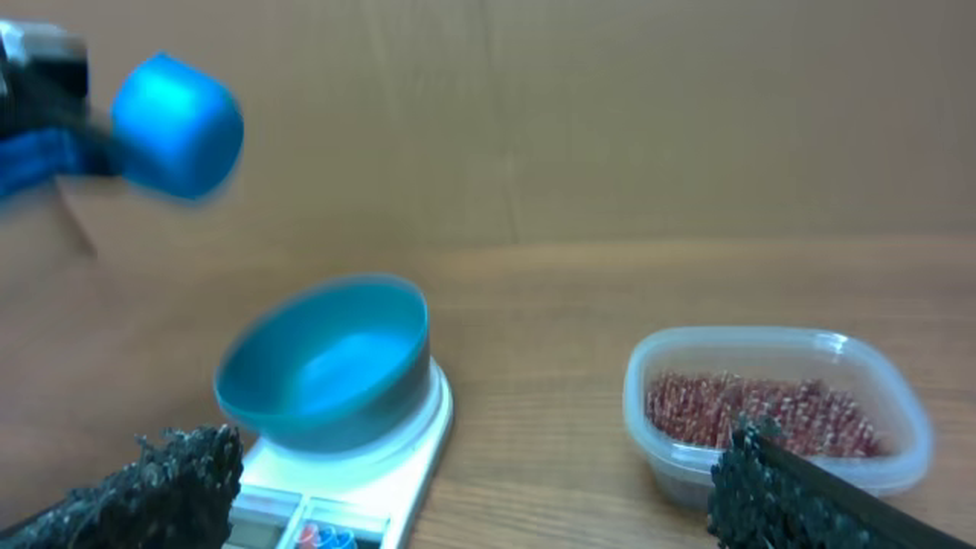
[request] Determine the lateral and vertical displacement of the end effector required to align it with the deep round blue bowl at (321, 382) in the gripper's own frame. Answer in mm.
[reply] 147mm to the left / 199mm down
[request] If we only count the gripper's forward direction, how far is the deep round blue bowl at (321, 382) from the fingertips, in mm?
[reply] 285mm
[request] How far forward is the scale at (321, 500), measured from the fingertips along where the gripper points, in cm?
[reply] 18.0cm
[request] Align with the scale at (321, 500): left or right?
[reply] left
